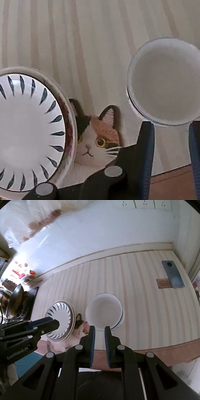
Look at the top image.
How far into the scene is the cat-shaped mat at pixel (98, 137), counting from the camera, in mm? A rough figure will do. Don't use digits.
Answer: three hundred forty-nine millimetres
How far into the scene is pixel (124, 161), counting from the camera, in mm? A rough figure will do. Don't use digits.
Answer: ninety-five millimetres
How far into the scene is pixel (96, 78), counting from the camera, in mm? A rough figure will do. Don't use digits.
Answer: three hundred sixty-nine millimetres
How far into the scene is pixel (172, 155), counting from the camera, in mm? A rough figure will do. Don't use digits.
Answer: three hundred thirty-six millimetres
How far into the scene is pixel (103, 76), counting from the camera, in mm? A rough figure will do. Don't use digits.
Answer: three hundred sixty-eight millimetres
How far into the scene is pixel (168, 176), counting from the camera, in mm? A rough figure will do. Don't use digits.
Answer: three hundred twenty-nine millimetres
